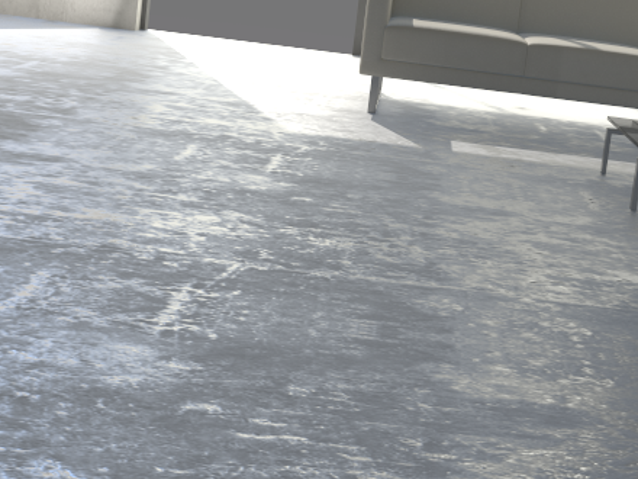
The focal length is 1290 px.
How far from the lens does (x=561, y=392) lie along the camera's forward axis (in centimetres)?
207

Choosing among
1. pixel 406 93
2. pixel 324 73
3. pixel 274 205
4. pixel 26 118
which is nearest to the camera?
pixel 274 205

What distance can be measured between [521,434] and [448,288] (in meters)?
0.78

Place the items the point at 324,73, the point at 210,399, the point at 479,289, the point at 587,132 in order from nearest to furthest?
the point at 210,399, the point at 479,289, the point at 587,132, the point at 324,73

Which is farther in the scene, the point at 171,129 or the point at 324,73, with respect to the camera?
the point at 324,73

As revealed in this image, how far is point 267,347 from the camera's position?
2147mm

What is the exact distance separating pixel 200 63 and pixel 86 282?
12.9 ft

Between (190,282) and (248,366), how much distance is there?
47cm

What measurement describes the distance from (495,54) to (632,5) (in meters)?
0.90

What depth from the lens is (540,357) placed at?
223cm

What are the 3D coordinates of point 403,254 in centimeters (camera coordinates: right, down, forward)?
(19, 3, 287)

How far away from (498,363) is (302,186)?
142 cm

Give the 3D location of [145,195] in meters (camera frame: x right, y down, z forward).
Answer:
(-0.42, -0.11, 3.19)

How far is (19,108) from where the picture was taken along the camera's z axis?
429 cm

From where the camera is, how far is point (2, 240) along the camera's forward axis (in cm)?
264

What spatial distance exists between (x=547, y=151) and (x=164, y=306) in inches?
104

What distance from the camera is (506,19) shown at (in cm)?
559

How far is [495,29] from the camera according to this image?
17.4 ft

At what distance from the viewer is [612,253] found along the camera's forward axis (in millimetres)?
3106

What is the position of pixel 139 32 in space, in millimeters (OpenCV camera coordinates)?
(-1022, -1187, 7454)

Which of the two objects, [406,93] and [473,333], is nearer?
[473,333]

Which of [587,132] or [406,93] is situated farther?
[406,93]

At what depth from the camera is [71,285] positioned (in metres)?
2.39
